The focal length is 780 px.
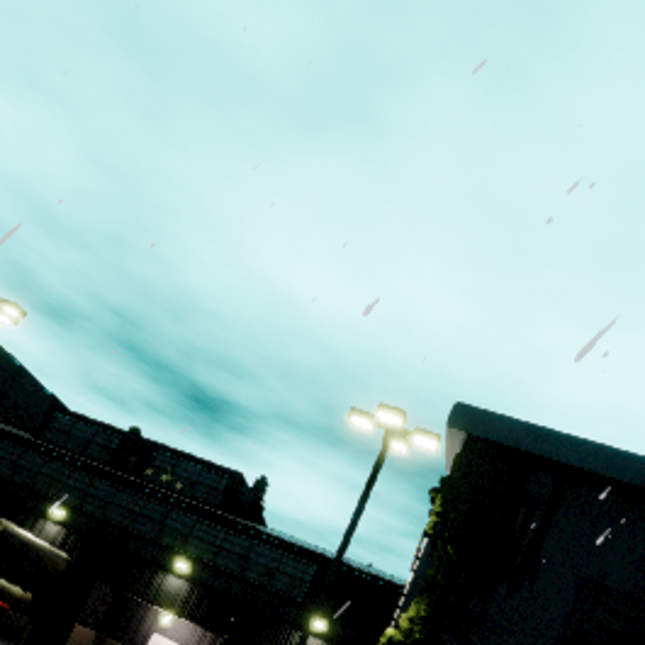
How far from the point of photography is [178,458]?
3494cm

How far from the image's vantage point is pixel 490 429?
1933 centimetres

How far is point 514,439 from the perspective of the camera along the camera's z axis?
62.7 ft

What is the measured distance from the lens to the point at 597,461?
18510mm

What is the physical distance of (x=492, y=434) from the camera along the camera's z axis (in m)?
19.2

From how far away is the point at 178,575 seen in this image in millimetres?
28826

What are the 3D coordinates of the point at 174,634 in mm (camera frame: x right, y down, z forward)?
(-6048, 12841, 29542)

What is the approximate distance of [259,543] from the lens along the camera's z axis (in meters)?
29.2

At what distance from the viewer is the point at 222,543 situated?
2941cm

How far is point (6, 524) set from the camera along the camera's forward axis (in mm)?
25652
